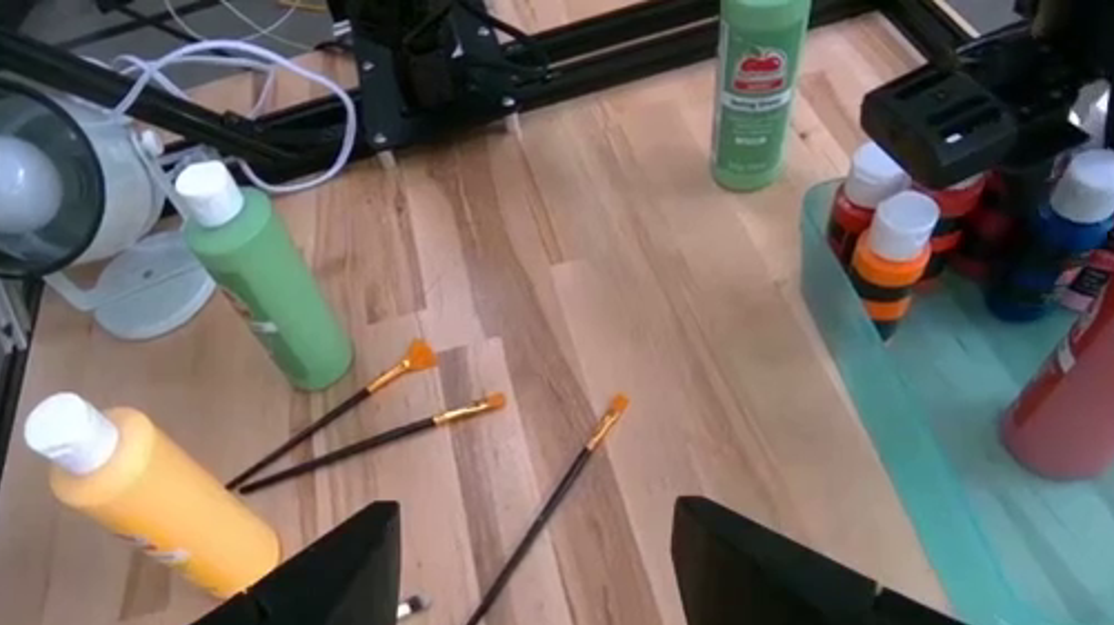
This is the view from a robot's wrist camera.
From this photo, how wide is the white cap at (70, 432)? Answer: Around 3.5 cm.
